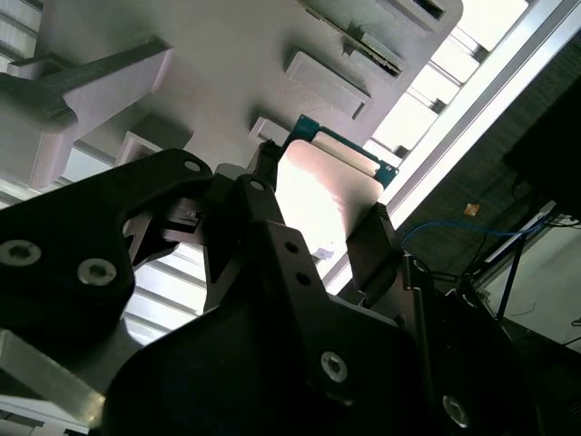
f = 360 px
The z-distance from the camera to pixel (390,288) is 118 mm.
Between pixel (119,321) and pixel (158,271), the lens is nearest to pixel (119,321).
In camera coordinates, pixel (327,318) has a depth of 74 mm.
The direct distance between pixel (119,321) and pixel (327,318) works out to 40 mm.
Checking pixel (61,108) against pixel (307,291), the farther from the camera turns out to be pixel (61,108).
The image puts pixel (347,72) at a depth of 229 mm.
